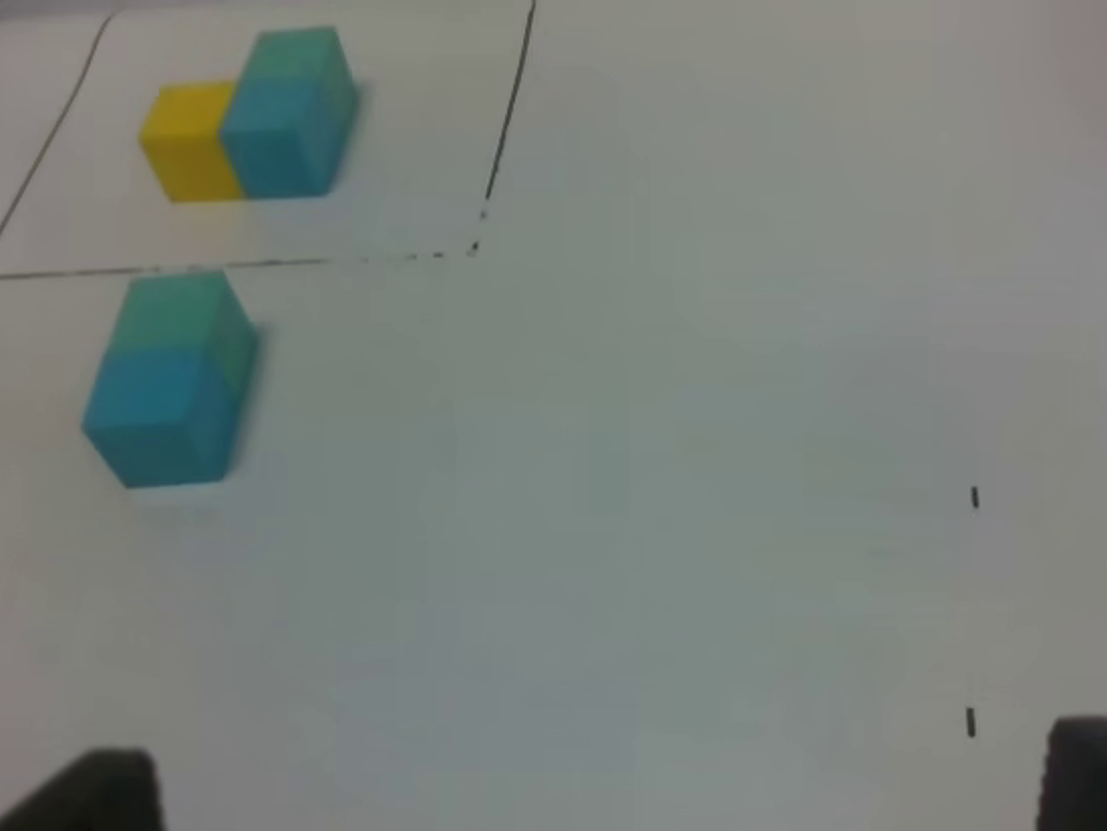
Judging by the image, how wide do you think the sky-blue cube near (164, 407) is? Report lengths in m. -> The sky-blue cube near (164, 407): about 0.060 m.
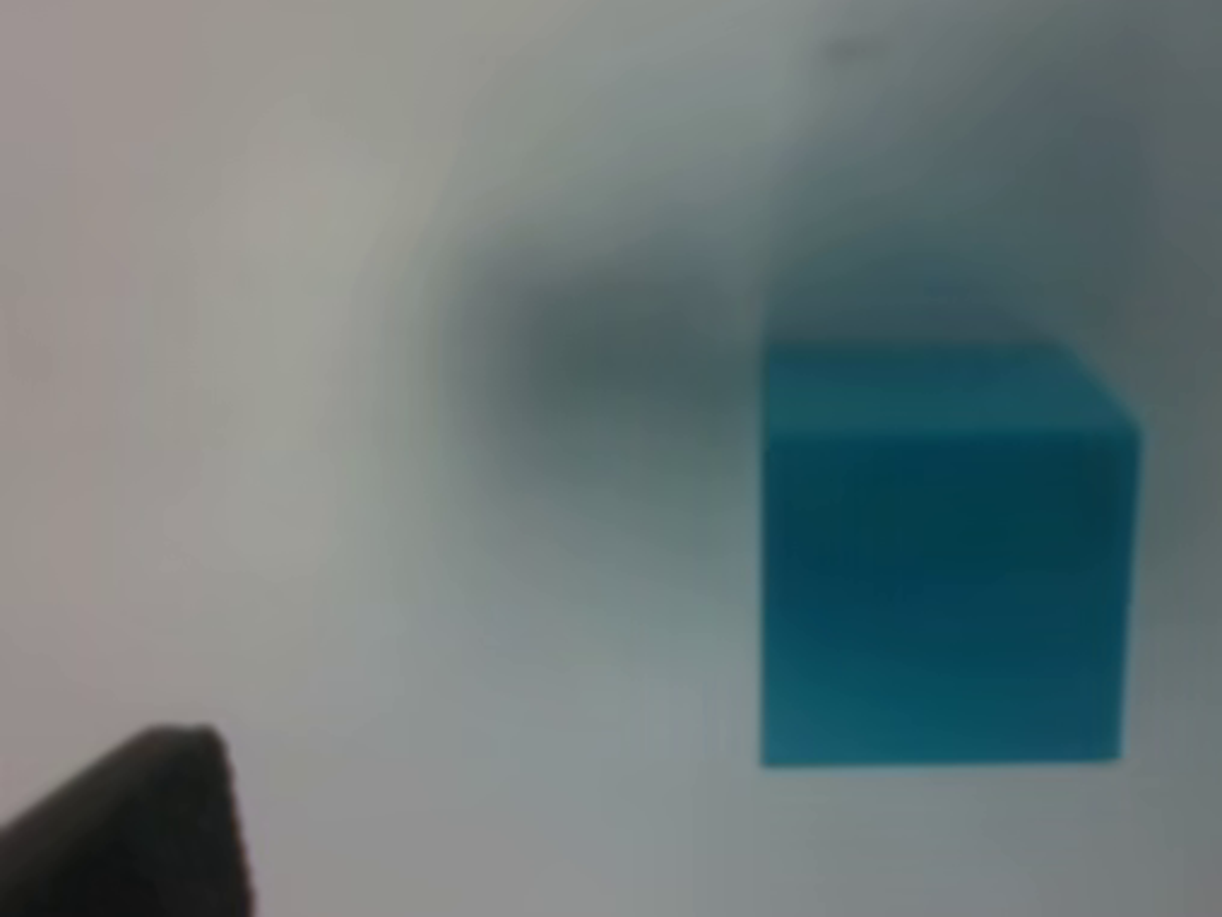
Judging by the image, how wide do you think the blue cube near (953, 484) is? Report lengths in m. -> The blue cube near (953, 484): about 0.042 m.
